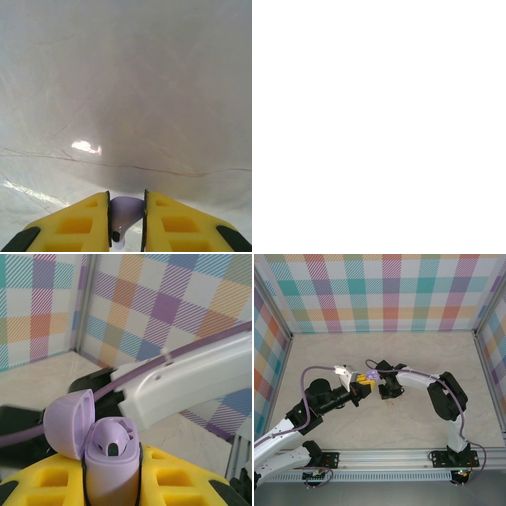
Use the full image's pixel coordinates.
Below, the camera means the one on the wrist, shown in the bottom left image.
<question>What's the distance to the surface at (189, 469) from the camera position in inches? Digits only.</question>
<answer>2.7</answer>
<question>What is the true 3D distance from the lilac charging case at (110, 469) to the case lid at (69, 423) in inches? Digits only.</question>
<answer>0.8</answer>
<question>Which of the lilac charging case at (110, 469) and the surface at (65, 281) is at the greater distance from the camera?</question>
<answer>surface at (65, 281)</answer>
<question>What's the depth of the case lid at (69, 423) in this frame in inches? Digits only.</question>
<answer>2.6</answer>
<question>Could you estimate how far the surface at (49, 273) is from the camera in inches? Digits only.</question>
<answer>26.6</answer>
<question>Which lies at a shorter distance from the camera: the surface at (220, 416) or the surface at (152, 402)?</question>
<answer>surface at (152, 402)</answer>
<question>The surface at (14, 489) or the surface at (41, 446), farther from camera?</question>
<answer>surface at (41, 446)</answer>
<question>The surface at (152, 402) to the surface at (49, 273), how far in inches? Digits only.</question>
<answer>26.5</answer>
